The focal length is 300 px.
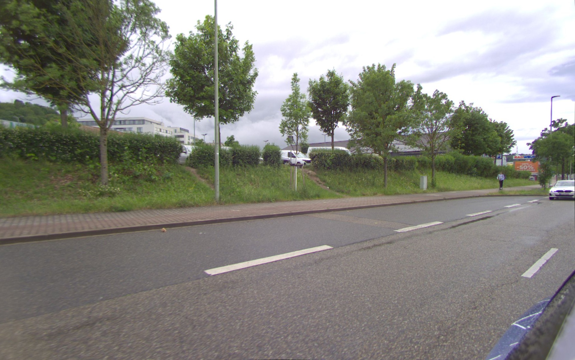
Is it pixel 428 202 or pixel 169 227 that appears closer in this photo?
pixel 169 227

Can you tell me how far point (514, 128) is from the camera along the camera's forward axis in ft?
220

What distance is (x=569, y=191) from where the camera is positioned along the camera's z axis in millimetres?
21576

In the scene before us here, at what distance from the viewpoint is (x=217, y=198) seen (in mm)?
12273

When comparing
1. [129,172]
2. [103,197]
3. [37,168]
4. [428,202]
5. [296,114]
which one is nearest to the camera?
[103,197]

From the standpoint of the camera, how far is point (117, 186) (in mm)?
12130

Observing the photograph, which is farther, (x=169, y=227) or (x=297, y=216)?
(x=297, y=216)

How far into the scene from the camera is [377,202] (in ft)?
47.7

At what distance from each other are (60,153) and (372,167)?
75.7ft

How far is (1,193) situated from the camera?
9.87m

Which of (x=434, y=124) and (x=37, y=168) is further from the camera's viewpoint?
(x=434, y=124)

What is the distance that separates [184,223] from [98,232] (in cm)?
205

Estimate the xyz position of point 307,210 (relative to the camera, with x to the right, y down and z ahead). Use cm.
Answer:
(91, 125, 1134)

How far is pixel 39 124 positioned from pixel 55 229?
289 inches

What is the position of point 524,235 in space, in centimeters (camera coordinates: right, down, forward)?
(641, 149, 792)

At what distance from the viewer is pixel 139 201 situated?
421 inches

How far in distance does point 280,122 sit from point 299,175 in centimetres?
412

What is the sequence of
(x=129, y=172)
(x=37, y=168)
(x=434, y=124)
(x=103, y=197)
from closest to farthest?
(x=103, y=197), (x=37, y=168), (x=129, y=172), (x=434, y=124)

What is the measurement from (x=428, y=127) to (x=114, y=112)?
2571cm

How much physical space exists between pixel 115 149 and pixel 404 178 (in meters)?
23.9

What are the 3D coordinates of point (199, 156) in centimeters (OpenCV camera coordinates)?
(-461, -105, 1624)

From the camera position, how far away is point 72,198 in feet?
34.8

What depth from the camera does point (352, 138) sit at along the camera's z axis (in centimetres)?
2156
